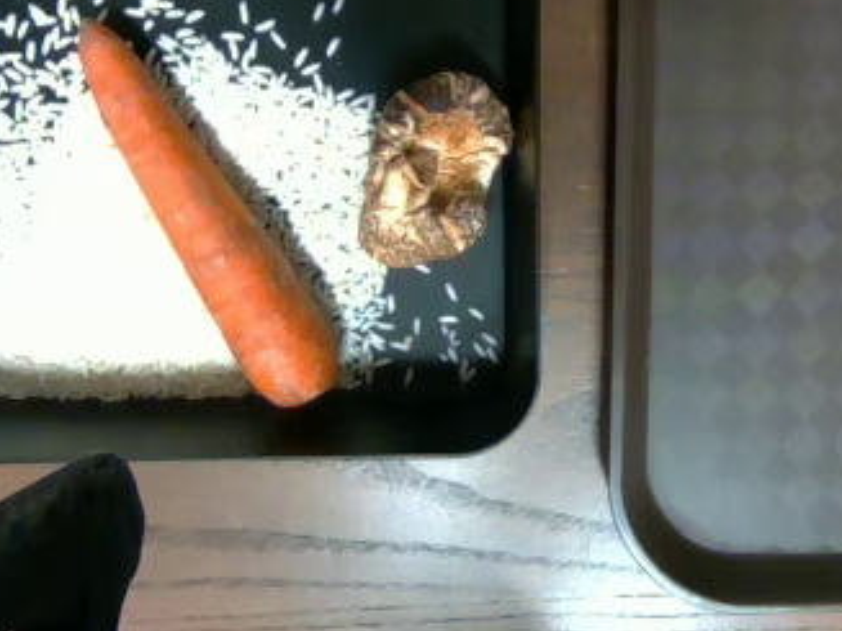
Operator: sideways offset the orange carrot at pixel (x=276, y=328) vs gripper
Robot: 7.8 cm left.
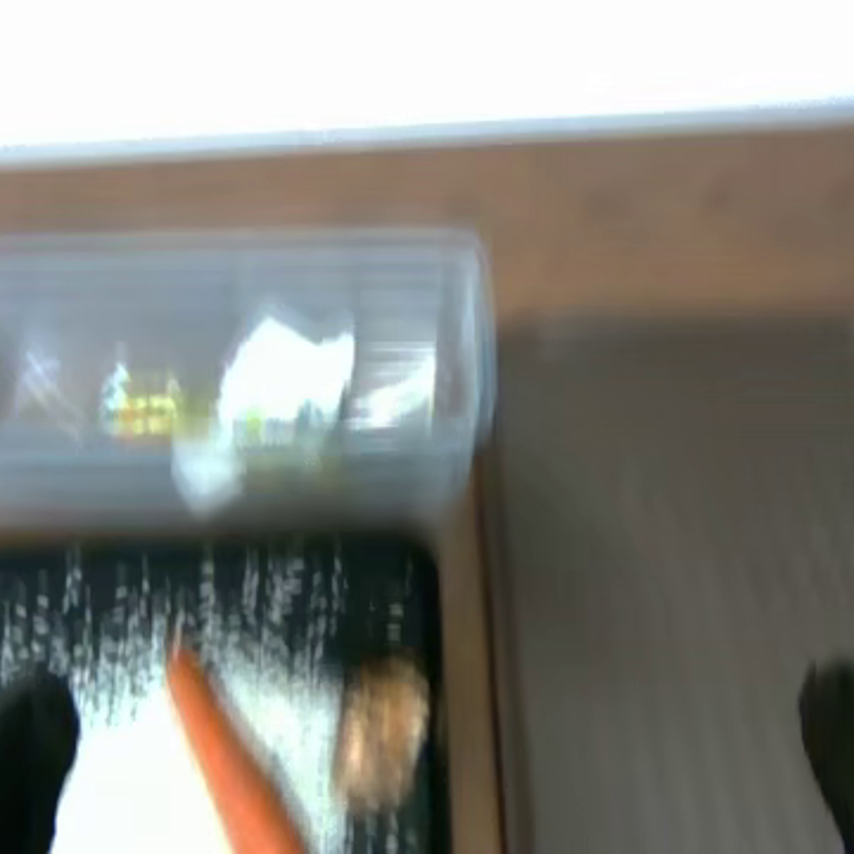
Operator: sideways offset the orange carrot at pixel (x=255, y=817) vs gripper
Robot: 8.3 cm left.
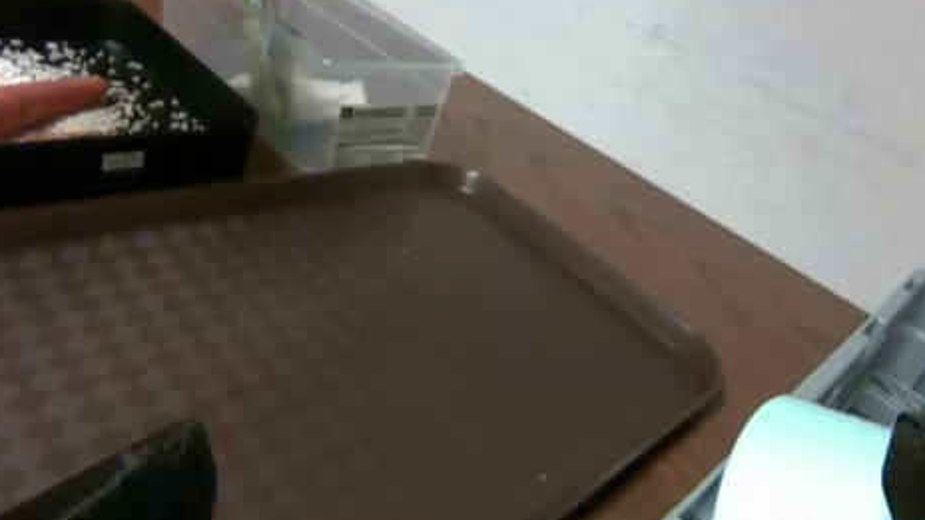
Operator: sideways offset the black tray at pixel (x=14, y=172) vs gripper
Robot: 30.0 cm left.
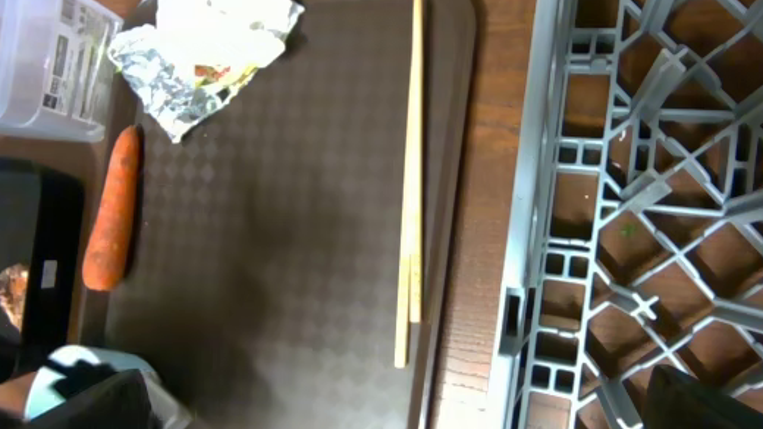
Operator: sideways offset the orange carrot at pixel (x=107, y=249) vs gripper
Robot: 23.3 cm left.
